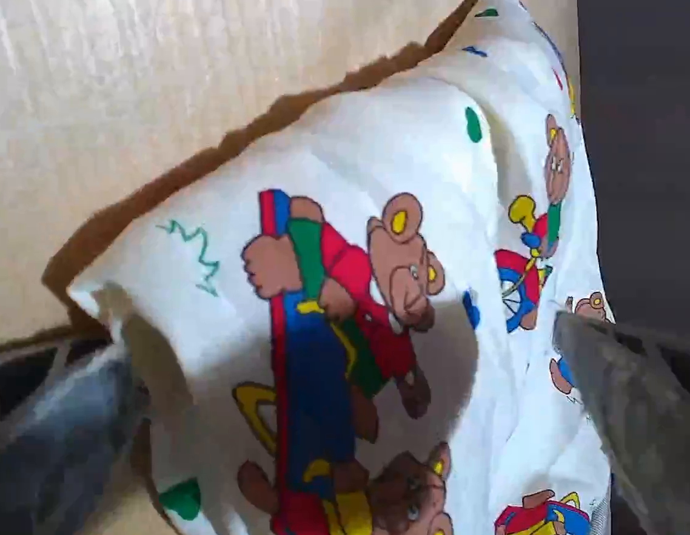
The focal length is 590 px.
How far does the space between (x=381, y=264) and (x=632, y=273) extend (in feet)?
3.23

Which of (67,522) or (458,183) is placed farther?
(458,183)

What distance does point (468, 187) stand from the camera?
14.4cm

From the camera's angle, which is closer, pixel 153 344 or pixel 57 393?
pixel 57 393

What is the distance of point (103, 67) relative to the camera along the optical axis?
101 millimetres

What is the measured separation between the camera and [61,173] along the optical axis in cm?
9.9

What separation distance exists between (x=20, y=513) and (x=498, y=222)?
0.12 metres

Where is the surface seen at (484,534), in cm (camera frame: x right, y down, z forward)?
(3.2, 6.4, 14.3)

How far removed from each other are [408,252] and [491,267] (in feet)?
0.12

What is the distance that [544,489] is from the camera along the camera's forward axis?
0.24 metres

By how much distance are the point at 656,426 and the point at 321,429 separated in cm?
5.5

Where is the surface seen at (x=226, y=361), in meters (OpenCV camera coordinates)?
(-0.019, 0.016, 0.099)

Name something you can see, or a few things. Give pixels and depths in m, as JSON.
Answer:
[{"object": "folded teddy-bear shorts", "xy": [379, 368], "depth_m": 0.116}]

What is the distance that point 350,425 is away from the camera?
112 millimetres

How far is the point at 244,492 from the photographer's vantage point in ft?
0.35

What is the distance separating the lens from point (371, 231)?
119mm

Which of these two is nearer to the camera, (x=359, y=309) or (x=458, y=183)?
(x=359, y=309)

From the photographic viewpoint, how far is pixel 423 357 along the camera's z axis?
123 mm
